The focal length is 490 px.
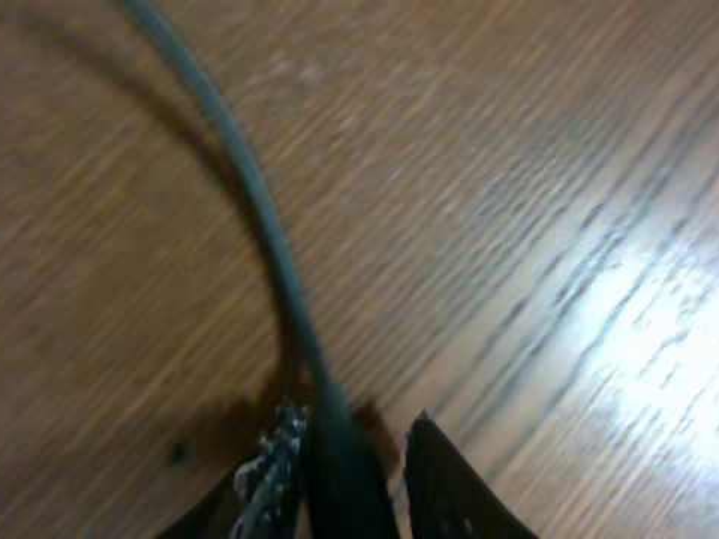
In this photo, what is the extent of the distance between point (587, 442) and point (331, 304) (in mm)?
66

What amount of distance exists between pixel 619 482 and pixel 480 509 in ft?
0.222

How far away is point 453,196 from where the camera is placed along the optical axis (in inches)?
4.13

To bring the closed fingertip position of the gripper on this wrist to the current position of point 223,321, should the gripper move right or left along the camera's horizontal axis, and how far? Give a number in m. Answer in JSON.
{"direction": "left", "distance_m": 0.027}

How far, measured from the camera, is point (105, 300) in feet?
0.306

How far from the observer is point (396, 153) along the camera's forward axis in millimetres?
103

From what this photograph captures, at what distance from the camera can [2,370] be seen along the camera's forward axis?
0.090 m

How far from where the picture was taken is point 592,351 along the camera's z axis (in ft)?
0.358

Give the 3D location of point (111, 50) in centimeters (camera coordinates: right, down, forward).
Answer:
(-4.8, -4.3, 9.5)

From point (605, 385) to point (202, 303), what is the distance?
90 millimetres

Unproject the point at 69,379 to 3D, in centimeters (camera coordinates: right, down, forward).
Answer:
(-5.5, 2.1, 9.2)

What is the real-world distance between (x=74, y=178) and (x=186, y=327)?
0.035m

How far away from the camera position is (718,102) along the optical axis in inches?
4.58

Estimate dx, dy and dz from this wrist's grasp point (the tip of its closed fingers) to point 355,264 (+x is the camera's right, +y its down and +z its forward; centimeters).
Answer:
(-0.1, -3.5, 0.6)

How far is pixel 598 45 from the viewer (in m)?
0.111

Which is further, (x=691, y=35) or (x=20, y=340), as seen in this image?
(x=691, y=35)

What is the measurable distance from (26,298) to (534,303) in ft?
0.336

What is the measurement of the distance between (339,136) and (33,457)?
0.279ft

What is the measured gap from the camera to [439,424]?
0.103 metres

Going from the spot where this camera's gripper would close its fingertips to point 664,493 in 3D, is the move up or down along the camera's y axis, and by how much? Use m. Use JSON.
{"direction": "down", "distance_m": 0.018}

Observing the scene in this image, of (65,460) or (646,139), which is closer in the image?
(65,460)

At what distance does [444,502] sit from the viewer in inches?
2.63

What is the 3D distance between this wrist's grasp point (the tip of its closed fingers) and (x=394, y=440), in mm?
10

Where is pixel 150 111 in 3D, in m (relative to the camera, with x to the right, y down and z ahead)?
(-0.041, -0.031, 0.095)
